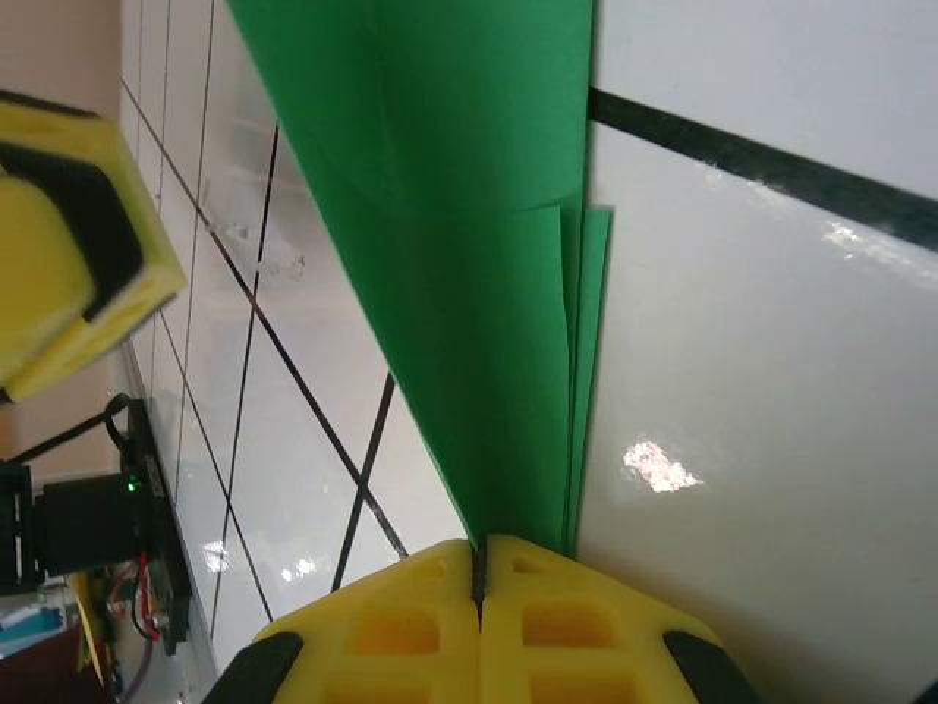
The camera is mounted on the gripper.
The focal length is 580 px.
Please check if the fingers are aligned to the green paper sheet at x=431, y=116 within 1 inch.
no
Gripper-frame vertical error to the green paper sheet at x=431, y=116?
up by 2.6 inches
